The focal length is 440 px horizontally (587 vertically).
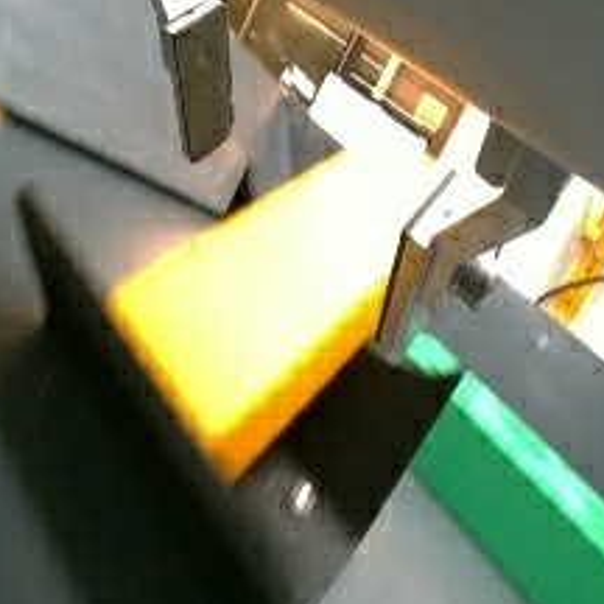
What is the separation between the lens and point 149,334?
0.118 metres

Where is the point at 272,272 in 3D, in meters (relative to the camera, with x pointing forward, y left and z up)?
(0.142, 0.010, 0.007)

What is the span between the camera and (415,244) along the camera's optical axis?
120 mm

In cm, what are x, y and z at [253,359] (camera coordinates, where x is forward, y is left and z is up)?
(12.2, 1.4, -1.2)

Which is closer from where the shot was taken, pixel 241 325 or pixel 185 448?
pixel 185 448

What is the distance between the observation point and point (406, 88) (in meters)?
3.307

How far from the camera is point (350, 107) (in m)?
2.043

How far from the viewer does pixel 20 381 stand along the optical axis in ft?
0.416

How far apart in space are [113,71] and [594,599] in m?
0.441

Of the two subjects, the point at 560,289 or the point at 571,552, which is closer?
the point at 571,552

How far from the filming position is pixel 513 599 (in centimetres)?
26.3

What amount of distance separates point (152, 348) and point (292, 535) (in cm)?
7.3

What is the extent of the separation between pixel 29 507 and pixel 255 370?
0.202ft

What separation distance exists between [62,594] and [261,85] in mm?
613

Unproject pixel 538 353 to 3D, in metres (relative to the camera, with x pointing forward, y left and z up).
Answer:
(0.553, -0.289, -0.048)

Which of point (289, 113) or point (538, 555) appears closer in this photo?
point (538, 555)

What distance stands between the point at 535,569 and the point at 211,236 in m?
0.259

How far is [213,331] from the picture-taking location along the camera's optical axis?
12.4cm

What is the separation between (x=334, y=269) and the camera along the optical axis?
150 millimetres

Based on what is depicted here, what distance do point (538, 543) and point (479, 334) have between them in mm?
317

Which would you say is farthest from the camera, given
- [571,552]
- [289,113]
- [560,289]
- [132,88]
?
[289,113]

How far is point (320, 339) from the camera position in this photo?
133 millimetres

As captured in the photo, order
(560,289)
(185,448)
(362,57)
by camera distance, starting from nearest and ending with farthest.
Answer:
(185,448) → (560,289) → (362,57)
